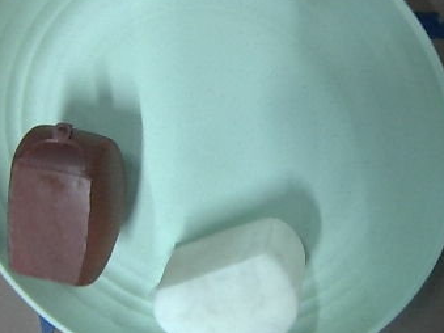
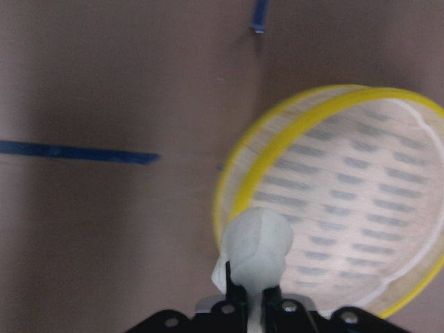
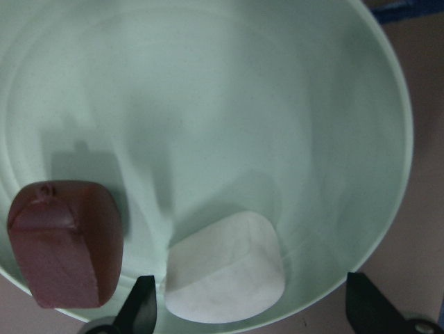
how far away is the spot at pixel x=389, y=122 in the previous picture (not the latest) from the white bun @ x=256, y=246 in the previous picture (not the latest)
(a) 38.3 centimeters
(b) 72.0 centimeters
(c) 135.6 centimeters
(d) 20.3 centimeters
d
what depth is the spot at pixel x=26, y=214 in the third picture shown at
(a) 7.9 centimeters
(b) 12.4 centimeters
b
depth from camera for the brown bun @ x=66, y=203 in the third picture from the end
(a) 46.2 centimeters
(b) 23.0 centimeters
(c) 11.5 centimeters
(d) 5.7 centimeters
b
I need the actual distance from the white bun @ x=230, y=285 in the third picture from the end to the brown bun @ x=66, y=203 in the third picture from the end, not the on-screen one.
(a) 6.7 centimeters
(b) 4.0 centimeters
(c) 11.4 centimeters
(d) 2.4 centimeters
a
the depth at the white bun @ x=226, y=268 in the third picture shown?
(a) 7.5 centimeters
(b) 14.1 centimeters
b
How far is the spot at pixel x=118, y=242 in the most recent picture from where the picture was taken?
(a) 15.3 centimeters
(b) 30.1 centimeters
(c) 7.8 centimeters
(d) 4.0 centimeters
a
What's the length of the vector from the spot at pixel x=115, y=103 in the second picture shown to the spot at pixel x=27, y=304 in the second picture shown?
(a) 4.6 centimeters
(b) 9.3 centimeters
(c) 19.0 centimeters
c
